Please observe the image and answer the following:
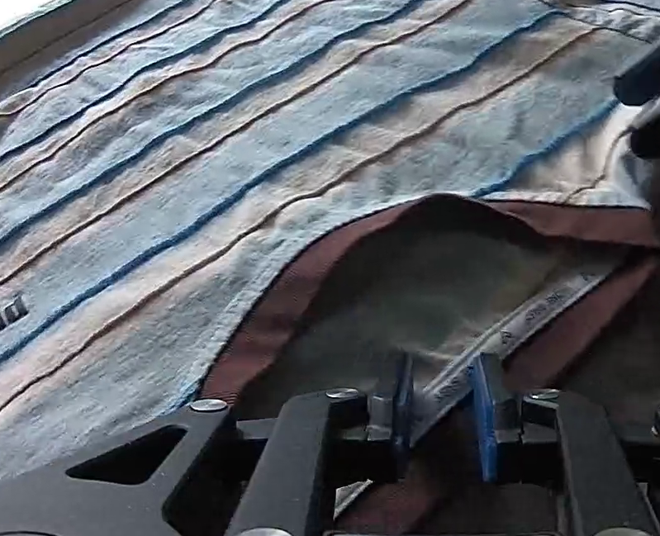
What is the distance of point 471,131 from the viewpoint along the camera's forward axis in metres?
0.25

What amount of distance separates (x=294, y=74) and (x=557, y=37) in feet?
0.44

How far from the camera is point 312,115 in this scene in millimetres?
268

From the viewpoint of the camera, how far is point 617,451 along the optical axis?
8.2cm

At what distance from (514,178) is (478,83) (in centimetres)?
6.6

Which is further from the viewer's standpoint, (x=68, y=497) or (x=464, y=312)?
(x=464, y=312)

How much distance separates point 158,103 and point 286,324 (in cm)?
16.1

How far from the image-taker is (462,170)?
23.3 centimetres

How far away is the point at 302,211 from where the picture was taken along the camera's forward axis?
8.67 inches

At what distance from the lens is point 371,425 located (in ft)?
0.35

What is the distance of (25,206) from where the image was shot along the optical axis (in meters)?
0.26

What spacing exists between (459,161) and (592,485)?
7.00 inches

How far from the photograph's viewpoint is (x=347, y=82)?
0.28 metres

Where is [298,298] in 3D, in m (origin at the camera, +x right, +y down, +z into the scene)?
(-0.010, 0.010, 0.194)

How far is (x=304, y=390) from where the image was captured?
0.18 m

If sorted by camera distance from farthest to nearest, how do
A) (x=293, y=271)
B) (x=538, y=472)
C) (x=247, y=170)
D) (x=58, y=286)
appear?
(x=247, y=170), (x=58, y=286), (x=293, y=271), (x=538, y=472)

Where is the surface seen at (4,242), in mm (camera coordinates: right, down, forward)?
(-145, -8, 246)

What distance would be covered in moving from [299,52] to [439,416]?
21.5 cm

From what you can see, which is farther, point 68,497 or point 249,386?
point 249,386

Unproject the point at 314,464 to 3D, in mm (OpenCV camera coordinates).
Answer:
(-3, 28, 85)

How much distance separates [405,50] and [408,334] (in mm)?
164

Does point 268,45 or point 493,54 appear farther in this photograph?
point 268,45

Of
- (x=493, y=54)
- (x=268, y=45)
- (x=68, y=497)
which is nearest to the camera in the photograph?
(x=68, y=497)
